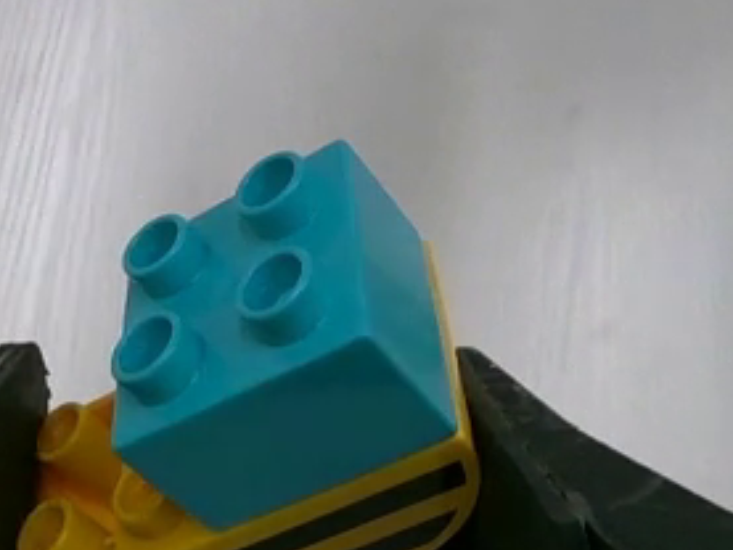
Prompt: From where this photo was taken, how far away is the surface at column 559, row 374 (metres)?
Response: About 0.389 m.

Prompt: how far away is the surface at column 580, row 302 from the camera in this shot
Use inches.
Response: It's 15.6 in away.

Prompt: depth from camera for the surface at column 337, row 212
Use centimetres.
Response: Estimated at 11.8 cm.

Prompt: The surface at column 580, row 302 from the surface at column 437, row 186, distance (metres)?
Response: Somewhere around 0.069 m.

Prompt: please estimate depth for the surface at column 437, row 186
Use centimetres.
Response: 39.6 cm or so.

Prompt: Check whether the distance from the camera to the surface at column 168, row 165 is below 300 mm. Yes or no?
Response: no

